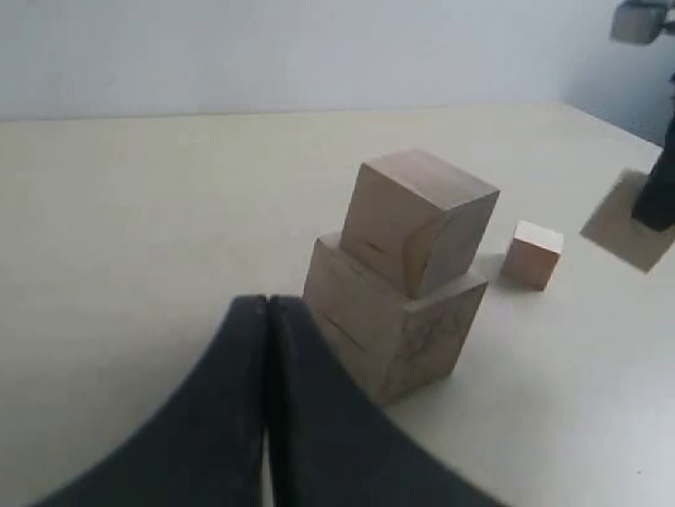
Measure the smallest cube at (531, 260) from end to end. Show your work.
True span ≈ 5.1 cm
Endpoints: (523, 282), (543, 228)
Span in pixels = √((543 - 523)² + (282 - 228)²) = 58 px
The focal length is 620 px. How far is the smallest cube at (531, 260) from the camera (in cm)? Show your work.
Depth = focal length · true span / span in pixels = 620 · 5.1 / 58 = 54.5 cm
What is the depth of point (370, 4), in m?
0.818
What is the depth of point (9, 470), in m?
0.313
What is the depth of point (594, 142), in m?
0.926
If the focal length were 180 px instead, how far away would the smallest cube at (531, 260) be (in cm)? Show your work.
Depth = focal length · true span / span in pixels = 180 · 5.1 / 58 = 15.8 cm
